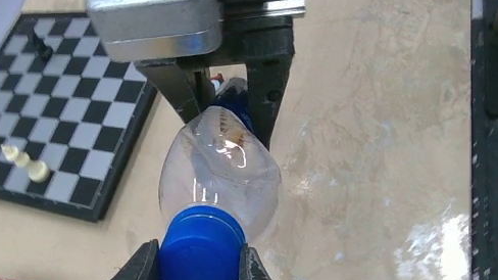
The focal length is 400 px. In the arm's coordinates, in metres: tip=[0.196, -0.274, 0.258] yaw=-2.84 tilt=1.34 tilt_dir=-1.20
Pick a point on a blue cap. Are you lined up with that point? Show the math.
Blue cap: pixel (201, 267)
Where the gripper would land if lowered vertically: (198, 253)
Offset right in the image ≈ 0.003 m
Offset up in the image ≈ -0.007 m
Image right, in the arm's axes = (cos(yaw), sin(yaw)) = (cos(-2.84), sin(-2.84)) = (-0.955, -0.297)
Image up, in the arm's axes = (-sin(yaw), cos(yaw)) = (0.297, -0.955)
Move = offset right × image right + offset up × image up = 0.003 × (-0.955, -0.297) + (-0.007) × (0.297, -0.955) = (-0.005, 0.006) m
Target = tip + move = (0.196, -0.274) + (-0.005, 0.006) = (0.191, -0.268) m
Distance to move = √((-0.005)² + 0.006²) = 0.008 m
Lined up (within 0.02 m)? 0.008 < 0.02, so yes
